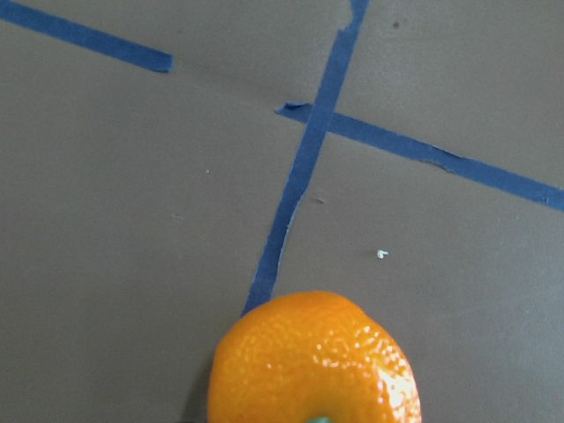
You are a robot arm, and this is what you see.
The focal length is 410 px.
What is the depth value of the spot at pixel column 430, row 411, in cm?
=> Estimated at 17.4 cm.
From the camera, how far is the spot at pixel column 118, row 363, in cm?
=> Close to 16.7 cm.
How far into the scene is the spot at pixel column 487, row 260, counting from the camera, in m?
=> It's about 0.185 m away.
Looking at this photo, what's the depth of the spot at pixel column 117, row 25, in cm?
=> Close to 18.6 cm.
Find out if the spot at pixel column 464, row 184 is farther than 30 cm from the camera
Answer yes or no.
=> No.
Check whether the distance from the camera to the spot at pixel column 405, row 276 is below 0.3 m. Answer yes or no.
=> Yes.
